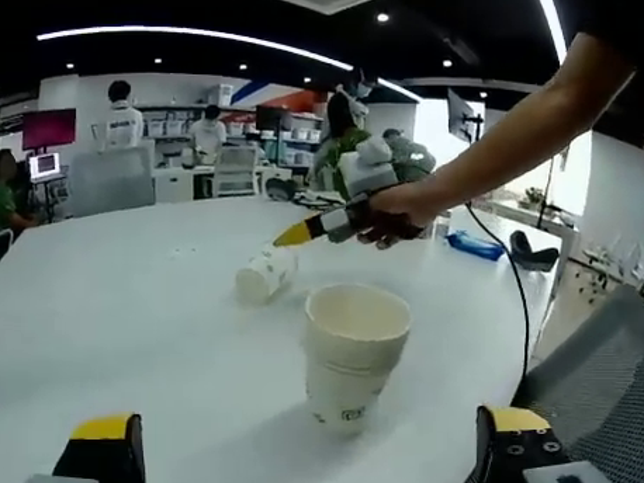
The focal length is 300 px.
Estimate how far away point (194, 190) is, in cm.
288.5
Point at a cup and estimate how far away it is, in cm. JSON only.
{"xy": [359, 325], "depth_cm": 22.5}
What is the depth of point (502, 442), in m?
0.069
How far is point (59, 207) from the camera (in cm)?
322.2
